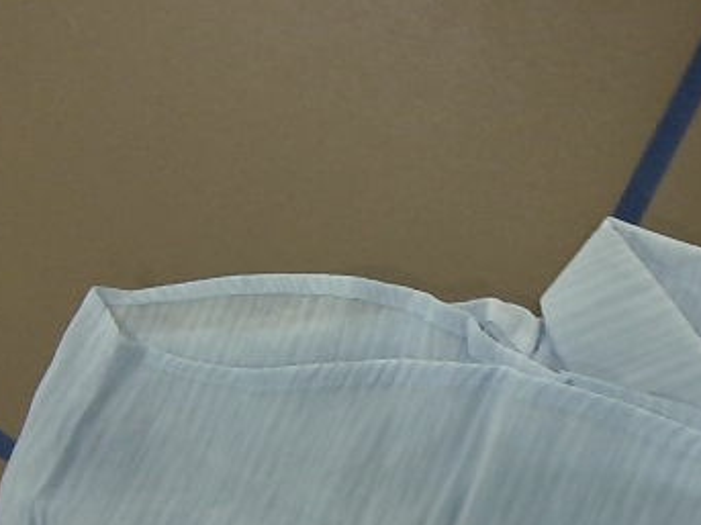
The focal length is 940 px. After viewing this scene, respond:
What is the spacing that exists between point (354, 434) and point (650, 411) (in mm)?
109

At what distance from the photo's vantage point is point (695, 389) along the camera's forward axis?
30.2 centimetres

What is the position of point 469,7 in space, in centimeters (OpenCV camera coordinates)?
(4.4, -9.5, 35.8)

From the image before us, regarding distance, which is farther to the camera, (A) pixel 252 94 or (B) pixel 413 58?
(A) pixel 252 94

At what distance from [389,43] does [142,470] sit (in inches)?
7.69

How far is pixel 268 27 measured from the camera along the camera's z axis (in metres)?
0.393

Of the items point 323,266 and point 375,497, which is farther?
point 323,266

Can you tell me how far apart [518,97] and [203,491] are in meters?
0.193

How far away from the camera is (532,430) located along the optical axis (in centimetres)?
32.0

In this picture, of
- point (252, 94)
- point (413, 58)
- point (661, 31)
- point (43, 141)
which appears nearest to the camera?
point (661, 31)

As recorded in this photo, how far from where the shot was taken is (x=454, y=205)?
0.348 m

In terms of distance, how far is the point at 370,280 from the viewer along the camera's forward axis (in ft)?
1.166

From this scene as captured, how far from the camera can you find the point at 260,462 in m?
0.365

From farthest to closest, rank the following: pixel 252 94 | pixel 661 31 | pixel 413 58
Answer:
pixel 252 94 > pixel 413 58 > pixel 661 31

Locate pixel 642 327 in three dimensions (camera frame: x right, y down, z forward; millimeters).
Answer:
(97, 21, 306)

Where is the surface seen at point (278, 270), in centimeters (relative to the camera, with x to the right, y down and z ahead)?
(-2.8, 0.3, 37.5)

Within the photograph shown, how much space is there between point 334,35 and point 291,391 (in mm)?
139

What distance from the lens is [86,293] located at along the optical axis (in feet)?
1.349

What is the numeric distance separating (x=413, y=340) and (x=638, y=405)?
0.084m

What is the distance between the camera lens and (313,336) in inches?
14.27

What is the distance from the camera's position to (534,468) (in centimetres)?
31.8

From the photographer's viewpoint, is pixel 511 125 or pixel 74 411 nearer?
pixel 511 125

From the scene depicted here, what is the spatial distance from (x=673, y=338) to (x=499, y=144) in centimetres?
9.5
